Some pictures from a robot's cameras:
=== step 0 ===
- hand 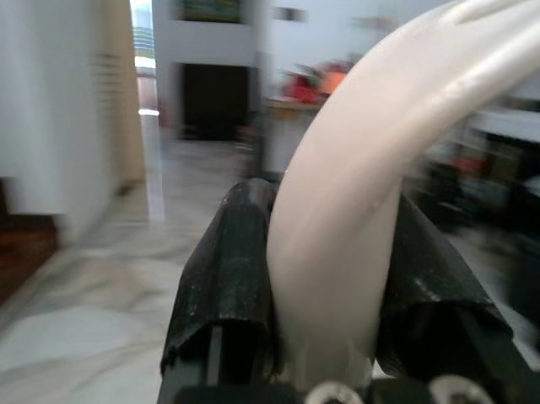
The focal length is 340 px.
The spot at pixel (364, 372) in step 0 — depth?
6.5 cm

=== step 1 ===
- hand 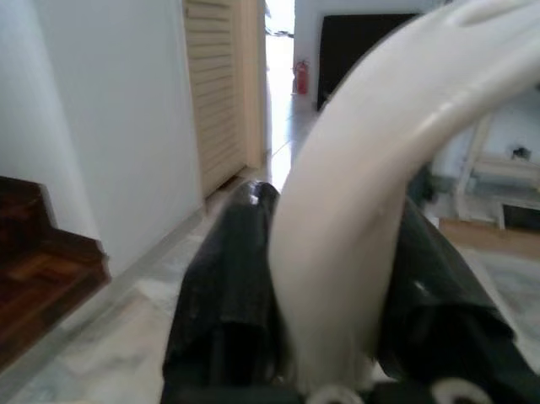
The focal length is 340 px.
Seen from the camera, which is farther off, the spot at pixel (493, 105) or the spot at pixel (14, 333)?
the spot at pixel (14, 333)

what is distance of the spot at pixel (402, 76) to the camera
6.9 cm

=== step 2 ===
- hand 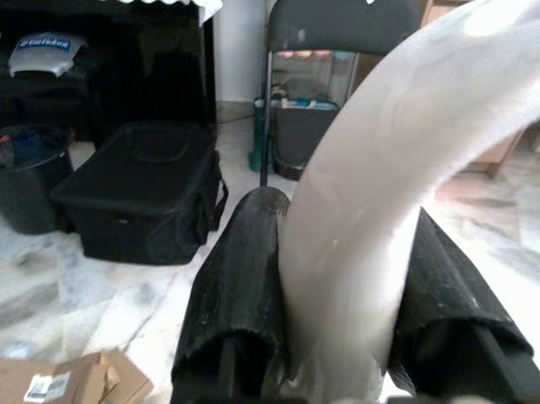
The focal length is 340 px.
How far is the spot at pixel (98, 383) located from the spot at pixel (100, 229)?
36.8 cm

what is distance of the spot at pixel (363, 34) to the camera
87.1 cm

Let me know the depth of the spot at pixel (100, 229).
87.8 cm

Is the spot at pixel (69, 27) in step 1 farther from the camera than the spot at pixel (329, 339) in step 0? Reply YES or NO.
YES

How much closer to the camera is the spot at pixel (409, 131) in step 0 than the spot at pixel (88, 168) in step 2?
87.4 cm

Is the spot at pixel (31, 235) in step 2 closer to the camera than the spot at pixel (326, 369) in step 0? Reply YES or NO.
NO

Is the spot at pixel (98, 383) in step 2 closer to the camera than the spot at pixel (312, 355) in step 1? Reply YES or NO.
NO

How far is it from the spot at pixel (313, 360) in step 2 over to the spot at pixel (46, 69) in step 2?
108.3 cm

